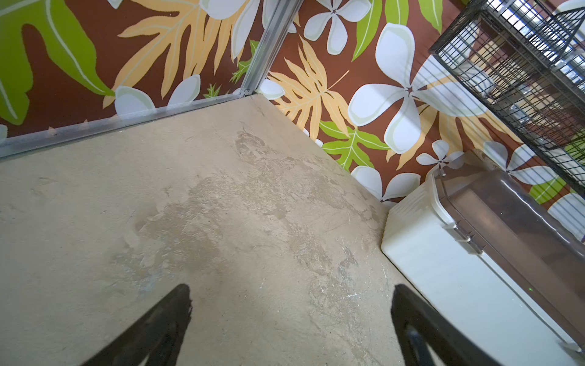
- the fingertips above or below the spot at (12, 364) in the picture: above
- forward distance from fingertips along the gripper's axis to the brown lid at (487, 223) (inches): 7.0
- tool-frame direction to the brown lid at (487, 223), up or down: down
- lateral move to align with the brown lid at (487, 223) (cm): 29.3 right
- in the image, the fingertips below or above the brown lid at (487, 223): below
